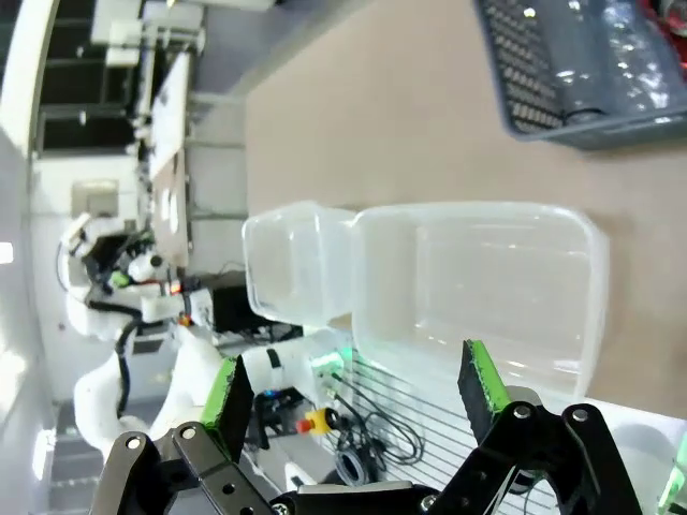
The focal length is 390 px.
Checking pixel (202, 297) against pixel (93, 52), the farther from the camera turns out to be pixel (93, 52).
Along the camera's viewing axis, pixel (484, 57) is 0.43m out.
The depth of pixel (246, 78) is 3.14m.
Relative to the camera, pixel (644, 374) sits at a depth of 0.30m.
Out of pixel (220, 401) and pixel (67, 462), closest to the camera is pixel (220, 401).
